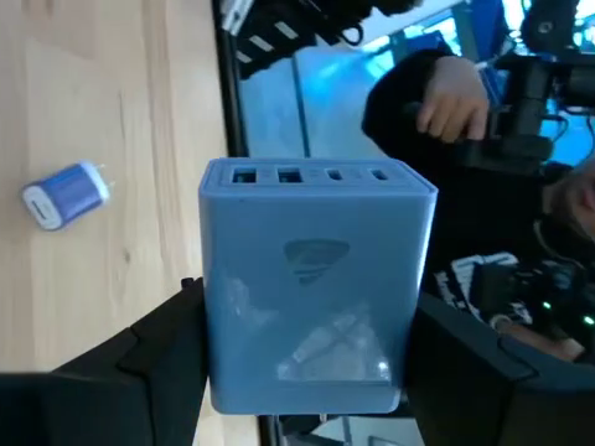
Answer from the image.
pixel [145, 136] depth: 0.31 metres
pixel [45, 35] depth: 0.25 metres
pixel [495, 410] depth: 0.06 metres
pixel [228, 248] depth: 0.08 metres
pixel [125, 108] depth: 0.30 metres
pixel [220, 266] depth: 0.08 metres
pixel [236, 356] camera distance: 0.08 metres
